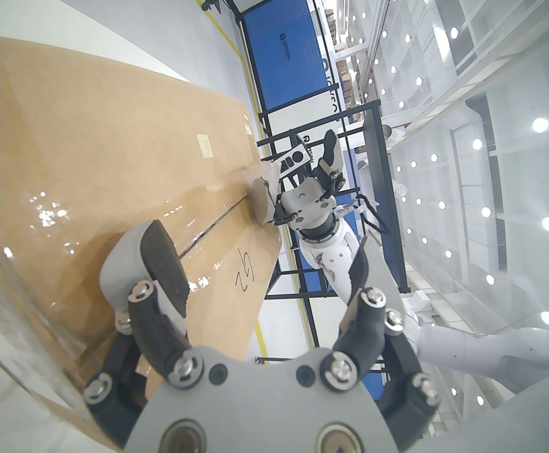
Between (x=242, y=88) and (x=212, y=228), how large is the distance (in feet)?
9.728

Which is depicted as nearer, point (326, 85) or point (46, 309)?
point (46, 309)

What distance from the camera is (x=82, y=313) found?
3.04 inches

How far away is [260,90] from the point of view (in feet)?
9.528

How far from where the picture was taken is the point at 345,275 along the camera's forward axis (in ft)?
1.211

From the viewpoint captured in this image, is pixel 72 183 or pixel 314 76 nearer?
pixel 72 183

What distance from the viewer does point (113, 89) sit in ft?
0.338

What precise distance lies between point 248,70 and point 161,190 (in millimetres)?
3504

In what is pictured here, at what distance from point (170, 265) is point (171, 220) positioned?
45 mm

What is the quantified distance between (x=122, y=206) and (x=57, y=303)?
48 mm

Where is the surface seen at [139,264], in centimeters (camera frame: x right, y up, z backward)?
(-4.7, -1.3, -7.8)

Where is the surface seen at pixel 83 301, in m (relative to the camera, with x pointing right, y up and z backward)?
(-0.071, -0.028, -0.078)

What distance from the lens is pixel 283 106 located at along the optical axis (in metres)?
2.854

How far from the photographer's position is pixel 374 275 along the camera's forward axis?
98 mm

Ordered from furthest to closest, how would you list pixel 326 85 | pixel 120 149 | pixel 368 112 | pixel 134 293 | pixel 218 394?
1. pixel 326 85
2. pixel 368 112
3. pixel 120 149
4. pixel 134 293
5. pixel 218 394

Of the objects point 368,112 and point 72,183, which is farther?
point 368,112

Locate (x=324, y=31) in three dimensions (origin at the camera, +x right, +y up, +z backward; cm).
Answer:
(82.9, 263.4, -256.3)

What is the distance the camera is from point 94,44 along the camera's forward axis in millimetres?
239

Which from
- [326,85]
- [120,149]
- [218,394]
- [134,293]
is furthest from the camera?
[326,85]

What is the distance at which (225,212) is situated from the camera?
0.625 ft

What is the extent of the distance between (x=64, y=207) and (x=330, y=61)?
3.416 metres

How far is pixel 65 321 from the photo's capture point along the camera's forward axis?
72 millimetres

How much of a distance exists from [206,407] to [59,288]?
0.223 ft
